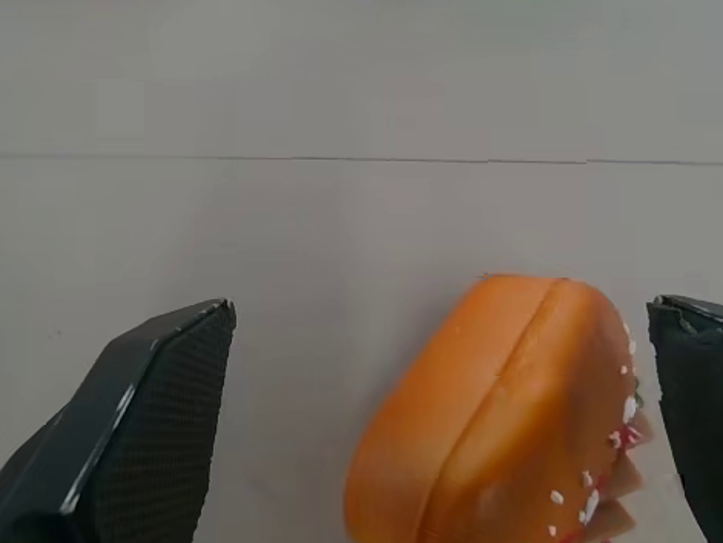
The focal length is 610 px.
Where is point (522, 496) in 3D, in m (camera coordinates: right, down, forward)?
(0.028, 0.039, 0.105)

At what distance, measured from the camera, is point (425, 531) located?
102mm

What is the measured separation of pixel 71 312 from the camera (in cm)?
15.7

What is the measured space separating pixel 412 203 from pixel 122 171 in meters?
0.09

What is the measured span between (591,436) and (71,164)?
174 millimetres

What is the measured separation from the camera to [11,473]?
0.06m

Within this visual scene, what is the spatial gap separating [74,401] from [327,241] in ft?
0.39

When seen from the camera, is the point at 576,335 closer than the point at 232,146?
Yes

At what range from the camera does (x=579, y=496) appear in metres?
0.11

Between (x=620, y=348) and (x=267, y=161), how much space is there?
0.13 metres

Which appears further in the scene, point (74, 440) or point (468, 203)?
point (468, 203)

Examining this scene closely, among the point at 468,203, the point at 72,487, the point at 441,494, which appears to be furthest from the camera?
the point at 468,203

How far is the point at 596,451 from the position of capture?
0.12 m

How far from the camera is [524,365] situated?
11.5 centimetres

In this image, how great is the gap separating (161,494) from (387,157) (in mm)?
156

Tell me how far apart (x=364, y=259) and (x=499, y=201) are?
5.3 cm

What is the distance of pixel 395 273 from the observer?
0.17 metres

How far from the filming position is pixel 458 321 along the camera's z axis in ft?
0.44

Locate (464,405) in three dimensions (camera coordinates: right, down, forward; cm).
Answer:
(1.9, 2.5, 11.3)

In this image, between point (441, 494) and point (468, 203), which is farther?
point (468, 203)

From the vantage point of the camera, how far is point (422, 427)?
4.45 inches

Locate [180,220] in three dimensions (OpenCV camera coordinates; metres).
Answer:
(-0.054, -0.016, 0.183)

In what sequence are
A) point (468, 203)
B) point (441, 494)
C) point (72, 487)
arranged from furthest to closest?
point (468, 203)
point (441, 494)
point (72, 487)
